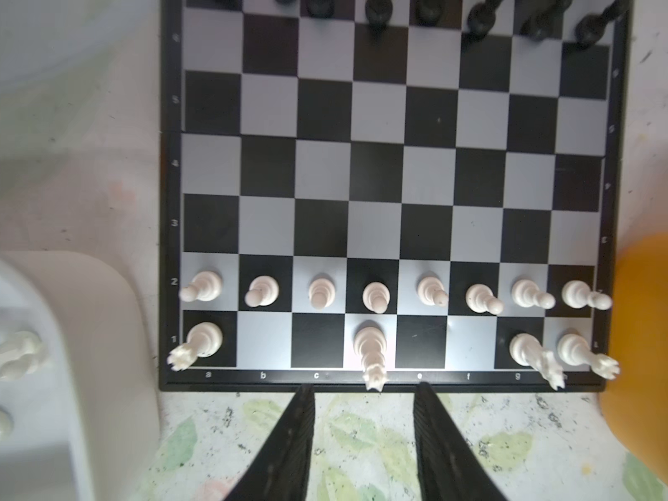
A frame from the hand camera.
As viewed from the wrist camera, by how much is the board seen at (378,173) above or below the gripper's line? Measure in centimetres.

4.6 up

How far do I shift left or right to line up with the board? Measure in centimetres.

0.9 to the right

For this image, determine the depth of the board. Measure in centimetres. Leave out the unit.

16.8

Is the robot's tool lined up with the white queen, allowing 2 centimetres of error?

No.

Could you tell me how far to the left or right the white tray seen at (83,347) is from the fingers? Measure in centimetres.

12.5 to the left

